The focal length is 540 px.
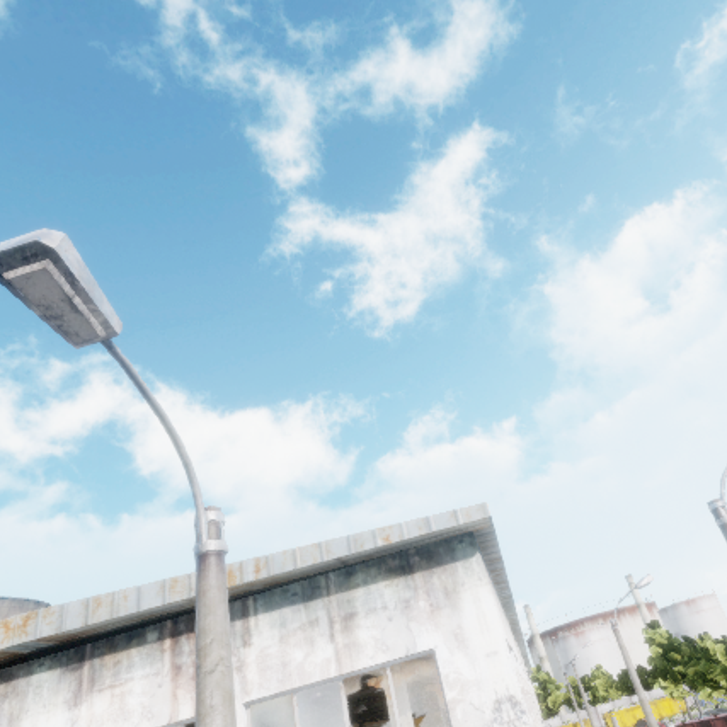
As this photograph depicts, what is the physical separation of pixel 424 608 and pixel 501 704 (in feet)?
6.82

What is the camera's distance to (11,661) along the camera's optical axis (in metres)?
12.1

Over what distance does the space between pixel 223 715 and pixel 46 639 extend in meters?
9.44

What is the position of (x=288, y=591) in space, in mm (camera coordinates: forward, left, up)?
(10950, 1454, -4718)

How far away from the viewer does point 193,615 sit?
11263 millimetres

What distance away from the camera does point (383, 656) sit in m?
9.76

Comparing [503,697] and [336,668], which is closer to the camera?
[503,697]

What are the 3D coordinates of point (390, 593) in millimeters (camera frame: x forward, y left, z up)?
(10330, -575, -4579)

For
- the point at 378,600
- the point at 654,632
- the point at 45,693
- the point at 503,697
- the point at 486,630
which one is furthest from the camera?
the point at 654,632

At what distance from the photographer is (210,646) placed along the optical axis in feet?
14.7

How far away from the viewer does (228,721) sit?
13.7 ft

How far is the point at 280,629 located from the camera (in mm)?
10598

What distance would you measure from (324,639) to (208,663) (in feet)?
21.5

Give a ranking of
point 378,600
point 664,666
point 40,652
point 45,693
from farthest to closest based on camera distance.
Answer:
point 664,666 > point 40,652 > point 45,693 > point 378,600

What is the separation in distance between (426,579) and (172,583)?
507 cm

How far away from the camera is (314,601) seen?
10689 mm

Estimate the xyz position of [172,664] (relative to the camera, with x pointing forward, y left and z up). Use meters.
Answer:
(10.84, 3.69, -6.05)

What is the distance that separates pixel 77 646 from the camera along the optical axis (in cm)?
1185

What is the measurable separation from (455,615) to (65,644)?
8375mm

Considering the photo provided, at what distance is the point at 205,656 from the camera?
14.5 ft

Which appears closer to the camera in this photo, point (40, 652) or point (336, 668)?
point (336, 668)

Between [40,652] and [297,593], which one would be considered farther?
[40,652]

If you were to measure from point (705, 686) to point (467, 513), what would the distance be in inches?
2056
